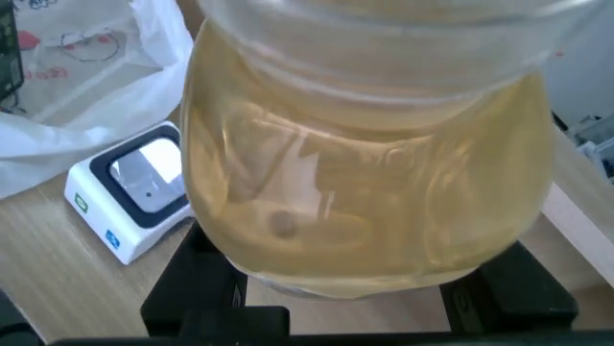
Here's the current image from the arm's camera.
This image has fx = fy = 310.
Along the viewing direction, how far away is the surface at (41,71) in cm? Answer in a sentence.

The surface at (41,71) has a depth from the camera of 35.4 cm.

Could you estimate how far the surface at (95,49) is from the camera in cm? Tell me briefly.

The scene depth at the surface at (95,49) is 40.6 cm.

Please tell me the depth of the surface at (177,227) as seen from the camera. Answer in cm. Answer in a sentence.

The range from the camera to the surface at (177,227) is 34.4 cm.

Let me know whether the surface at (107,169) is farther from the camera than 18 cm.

Yes

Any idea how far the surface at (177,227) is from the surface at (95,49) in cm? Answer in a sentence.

Measured in 3D, the distance from the surface at (177,227) to the surface at (95,49) is 26.5 cm.

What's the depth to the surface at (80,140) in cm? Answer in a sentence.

Along the camera's viewing axis, the surface at (80,140) is 28.8 cm out.

